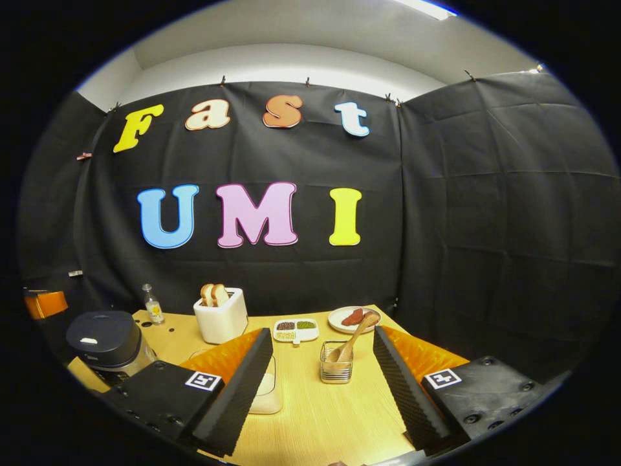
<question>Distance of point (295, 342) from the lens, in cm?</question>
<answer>58.0</answer>
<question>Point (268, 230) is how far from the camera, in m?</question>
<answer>0.920</answer>
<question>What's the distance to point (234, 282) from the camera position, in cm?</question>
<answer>88.1</answer>
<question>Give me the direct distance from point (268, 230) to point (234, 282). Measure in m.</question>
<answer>0.314</answer>
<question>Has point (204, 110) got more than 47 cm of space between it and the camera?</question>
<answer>yes</answer>
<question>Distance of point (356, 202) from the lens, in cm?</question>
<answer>103.6</answer>
